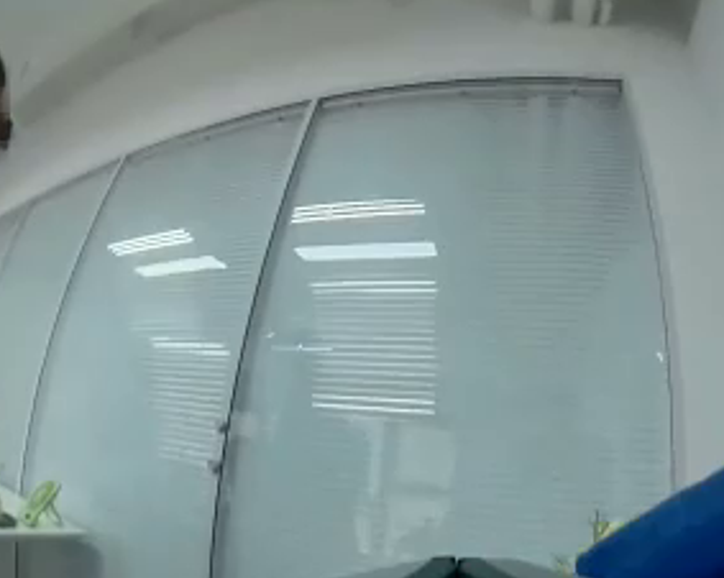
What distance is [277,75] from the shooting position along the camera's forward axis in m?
1.687

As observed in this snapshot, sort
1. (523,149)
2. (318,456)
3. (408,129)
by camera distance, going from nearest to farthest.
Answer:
1. (318,456)
2. (523,149)
3. (408,129)

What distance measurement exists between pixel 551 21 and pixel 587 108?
540mm

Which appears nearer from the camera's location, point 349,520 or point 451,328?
point 349,520

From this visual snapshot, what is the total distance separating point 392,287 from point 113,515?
1.111m

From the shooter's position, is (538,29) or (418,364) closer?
(418,364)

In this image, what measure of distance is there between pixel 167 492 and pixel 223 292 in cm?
60.2

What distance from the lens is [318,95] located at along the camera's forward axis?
1.490 metres

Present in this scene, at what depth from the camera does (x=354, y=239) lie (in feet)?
3.687

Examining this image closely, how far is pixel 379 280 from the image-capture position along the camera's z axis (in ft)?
3.372

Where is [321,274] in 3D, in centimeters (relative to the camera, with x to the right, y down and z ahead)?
(-11.4, -4.0, 110.5)

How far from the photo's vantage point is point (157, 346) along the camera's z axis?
1230 millimetres

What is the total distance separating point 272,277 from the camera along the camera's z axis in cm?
116.4

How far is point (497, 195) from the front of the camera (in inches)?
40.63

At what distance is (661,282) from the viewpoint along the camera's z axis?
2.487 feet

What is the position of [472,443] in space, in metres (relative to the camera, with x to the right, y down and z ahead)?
(0.228, 0.328, 0.750)

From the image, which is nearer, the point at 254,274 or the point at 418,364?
the point at 418,364

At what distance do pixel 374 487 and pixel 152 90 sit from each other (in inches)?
95.93

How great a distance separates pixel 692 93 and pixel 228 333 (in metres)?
1.652

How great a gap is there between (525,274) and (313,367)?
0.578m

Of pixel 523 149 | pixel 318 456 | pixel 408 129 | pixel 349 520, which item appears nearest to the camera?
pixel 349 520

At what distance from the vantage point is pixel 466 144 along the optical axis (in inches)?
45.75

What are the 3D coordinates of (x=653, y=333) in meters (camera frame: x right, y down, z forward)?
(0.653, 0.077, 0.712)
